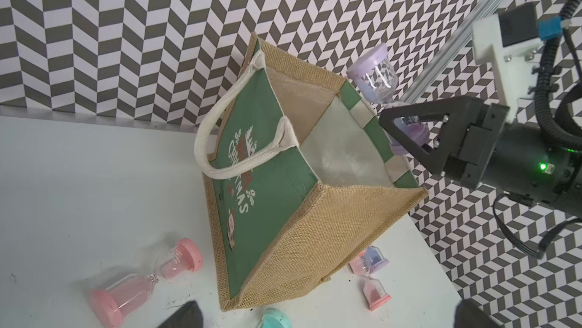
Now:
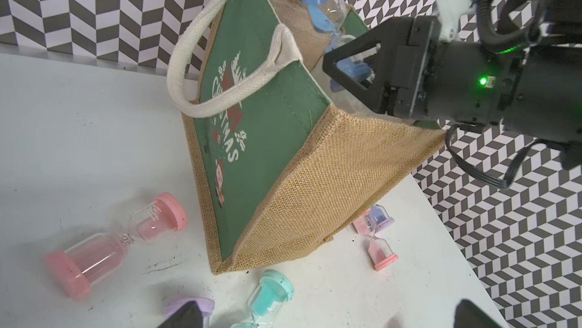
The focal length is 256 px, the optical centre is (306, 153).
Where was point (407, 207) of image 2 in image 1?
[405, 246]
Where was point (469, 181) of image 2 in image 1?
[464, 222]
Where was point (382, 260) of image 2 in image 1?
[376, 300]
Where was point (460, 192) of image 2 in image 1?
[456, 232]
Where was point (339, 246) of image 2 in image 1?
[336, 286]
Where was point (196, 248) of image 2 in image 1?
[208, 287]
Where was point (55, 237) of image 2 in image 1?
[98, 276]
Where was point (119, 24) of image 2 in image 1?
[155, 93]
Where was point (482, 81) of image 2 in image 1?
moved
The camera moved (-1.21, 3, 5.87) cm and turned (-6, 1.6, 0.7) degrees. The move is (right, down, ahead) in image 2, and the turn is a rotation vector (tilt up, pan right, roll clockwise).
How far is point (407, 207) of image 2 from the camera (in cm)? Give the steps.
Match in image 1: (405, 246)
Lens distortion: small, but non-square pixels can throw off triangulation
Depth by eye ≈ 57.7 cm
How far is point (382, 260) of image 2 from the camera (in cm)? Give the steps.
Match in image 1: (376, 300)
Lens distortion: small, but non-square pixels can throw off triangulation
Depth by eye ≈ 41.3 cm
